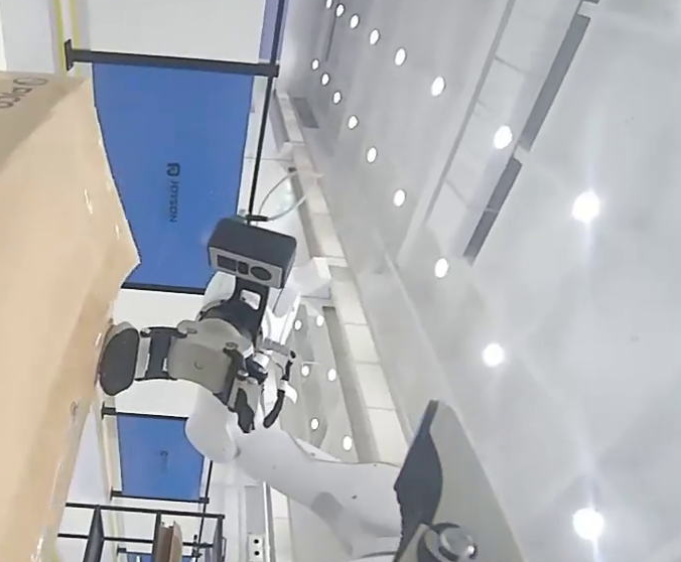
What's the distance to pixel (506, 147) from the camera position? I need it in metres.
Seen from the camera, pixel (506, 147) lies at a depth of 5.87 m.
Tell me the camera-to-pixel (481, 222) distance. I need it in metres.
Measured from the camera, pixel (481, 222) is 6.10 m away.
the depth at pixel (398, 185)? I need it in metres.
From the viewpoint of this photo, pixel (398, 185) is 7.26 m away.
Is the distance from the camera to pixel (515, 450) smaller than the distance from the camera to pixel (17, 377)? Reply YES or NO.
NO.
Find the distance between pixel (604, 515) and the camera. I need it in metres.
From the lens, pixel (604, 515) is about 4.60 m away.
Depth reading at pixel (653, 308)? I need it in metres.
Pixel (653, 308) has a depth from the camera of 4.62 m.
